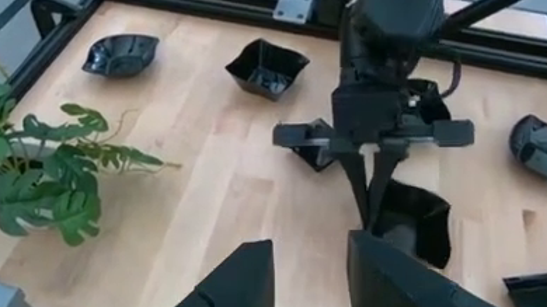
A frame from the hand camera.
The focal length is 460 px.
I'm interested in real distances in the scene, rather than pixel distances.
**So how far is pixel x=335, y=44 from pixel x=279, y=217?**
328 mm

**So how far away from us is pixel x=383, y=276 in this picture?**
80 mm

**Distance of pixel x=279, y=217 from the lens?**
492 mm

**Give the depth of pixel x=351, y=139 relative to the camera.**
409 mm

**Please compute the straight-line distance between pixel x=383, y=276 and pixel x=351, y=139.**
335 mm

